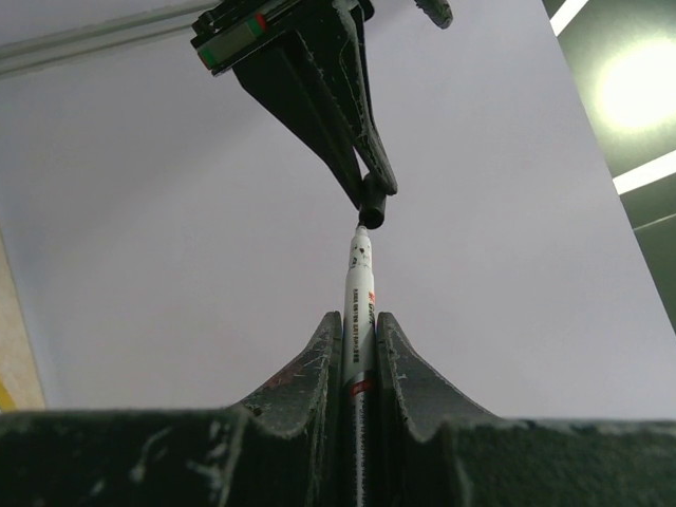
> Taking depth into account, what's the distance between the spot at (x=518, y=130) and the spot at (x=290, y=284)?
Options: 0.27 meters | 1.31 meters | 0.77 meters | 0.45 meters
0.45 meters
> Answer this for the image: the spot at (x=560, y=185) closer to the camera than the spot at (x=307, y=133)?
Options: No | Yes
No
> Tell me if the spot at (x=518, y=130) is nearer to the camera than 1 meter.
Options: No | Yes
Yes
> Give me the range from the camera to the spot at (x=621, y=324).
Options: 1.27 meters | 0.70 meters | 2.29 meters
0.70 meters
